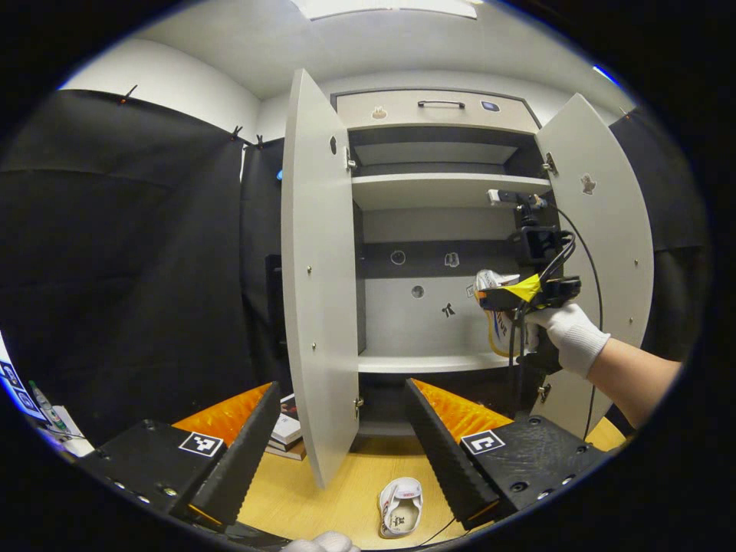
Q: Is it the case that the surface at (363, 288) is closer to the camera than the surface at (349, 406)?
A: No.
Q: Say the depth of the surface at (363, 103). (Unit: centimeters)
A: 43.3
Q: Which sits in front relative to the camera, the surface at (310, 139) or the surface at (264, 212)?
A: surface at (310, 139)
Q: Figure out whether the surface at (366, 112) or the surface at (468, 325) is nearer the camera.
A: surface at (366, 112)
Q: If you stretched a string from the surface at (366, 112) straight to the surface at (468, 325), how long would it be? (Unit: centimeters)
A: 70.4
